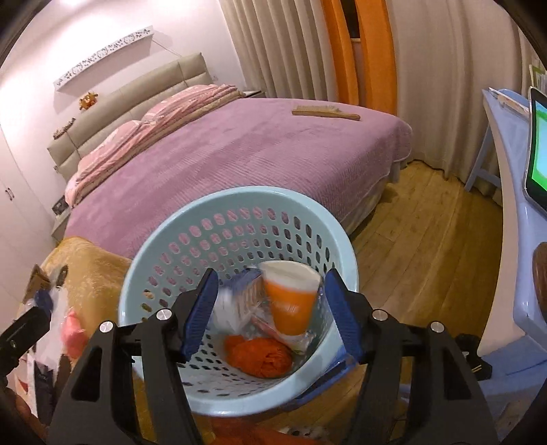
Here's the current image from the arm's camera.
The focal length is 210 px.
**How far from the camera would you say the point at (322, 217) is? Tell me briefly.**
21.3 cm or so.

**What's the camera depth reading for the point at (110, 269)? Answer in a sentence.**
That's 24.1 cm.

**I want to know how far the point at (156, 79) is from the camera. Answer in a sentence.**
The depth is 149.0 cm.

